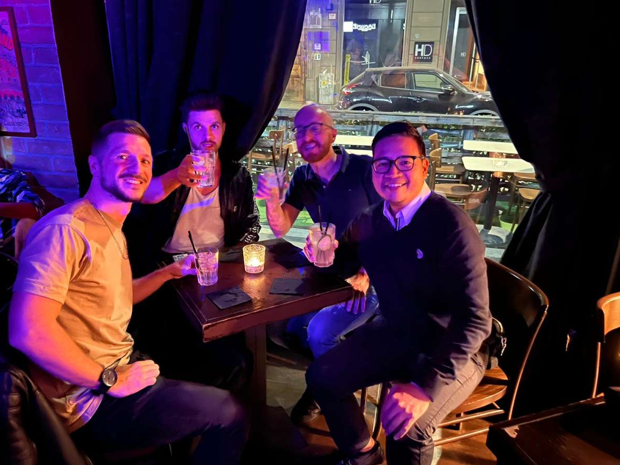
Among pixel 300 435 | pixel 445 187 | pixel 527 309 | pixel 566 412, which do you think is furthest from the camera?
pixel 445 187

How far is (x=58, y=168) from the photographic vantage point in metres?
2.33

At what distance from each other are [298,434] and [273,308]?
33.9 inches

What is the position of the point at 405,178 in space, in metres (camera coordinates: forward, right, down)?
(1.50, 0.35, -0.20)

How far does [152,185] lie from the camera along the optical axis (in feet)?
6.19

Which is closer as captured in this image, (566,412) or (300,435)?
(566,412)

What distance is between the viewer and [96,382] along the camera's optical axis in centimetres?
121

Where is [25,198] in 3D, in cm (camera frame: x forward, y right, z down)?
(211, -146, -17)

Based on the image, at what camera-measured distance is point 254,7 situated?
208cm

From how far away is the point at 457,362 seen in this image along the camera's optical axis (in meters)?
1.34

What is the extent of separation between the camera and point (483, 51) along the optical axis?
1.75m

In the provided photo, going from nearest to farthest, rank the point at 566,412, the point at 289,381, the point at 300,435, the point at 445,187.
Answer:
1. the point at 566,412
2. the point at 300,435
3. the point at 289,381
4. the point at 445,187

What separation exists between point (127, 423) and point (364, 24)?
2.39 meters

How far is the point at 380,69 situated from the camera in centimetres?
294

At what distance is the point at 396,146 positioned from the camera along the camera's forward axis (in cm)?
149

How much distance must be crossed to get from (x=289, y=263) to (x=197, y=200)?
2.18ft

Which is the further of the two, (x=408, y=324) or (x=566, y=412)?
(x=408, y=324)

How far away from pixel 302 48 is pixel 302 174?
0.85 metres

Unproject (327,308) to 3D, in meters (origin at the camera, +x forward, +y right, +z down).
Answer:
(2.15, 0.09, 0.40)

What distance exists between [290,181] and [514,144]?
1.12 meters

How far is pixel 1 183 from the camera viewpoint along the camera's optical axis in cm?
216

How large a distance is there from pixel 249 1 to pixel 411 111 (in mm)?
2083

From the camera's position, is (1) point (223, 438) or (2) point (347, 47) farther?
(2) point (347, 47)
